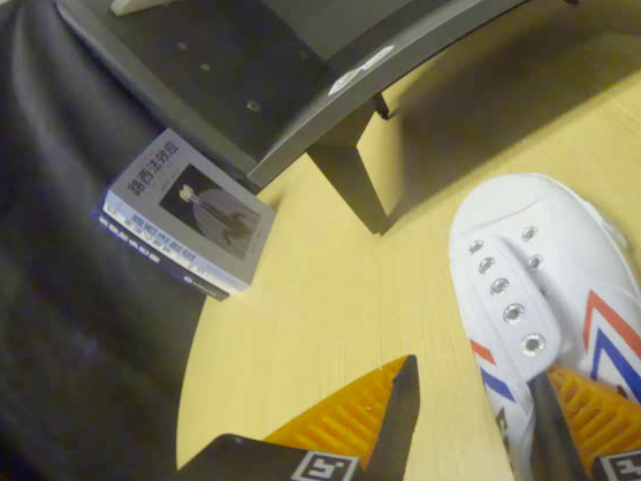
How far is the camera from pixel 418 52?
0.182 meters

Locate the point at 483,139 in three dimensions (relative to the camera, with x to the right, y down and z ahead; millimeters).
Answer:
(123, -91, 264)

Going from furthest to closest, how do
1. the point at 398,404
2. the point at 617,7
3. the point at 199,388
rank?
1. the point at 199,388
2. the point at 617,7
3. the point at 398,404

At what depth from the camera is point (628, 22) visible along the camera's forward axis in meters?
0.195

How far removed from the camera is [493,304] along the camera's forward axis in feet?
0.440

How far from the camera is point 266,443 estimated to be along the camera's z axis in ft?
0.281

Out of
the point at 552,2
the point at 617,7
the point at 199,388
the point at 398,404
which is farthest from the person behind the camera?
the point at 199,388

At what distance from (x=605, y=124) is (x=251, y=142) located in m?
0.245

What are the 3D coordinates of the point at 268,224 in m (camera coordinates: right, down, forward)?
(-0.084, -0.026, 0.602)

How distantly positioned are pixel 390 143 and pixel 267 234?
10.84 inches

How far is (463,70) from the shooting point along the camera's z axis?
14.53 inches

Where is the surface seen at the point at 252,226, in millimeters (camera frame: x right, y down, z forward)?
(-107, -23, 581)

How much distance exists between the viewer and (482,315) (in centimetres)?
13.8

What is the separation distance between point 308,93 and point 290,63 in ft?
0.269

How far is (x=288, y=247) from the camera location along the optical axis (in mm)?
481

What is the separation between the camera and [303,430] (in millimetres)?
100

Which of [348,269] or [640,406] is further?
[348,269]

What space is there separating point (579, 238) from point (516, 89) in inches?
8.58

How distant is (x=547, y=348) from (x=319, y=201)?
397 mm

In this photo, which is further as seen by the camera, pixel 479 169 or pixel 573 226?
pixel 479 169

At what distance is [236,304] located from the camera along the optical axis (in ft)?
1.748

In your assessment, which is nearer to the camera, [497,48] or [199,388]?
[497,48]

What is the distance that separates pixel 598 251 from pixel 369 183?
0.204 metres
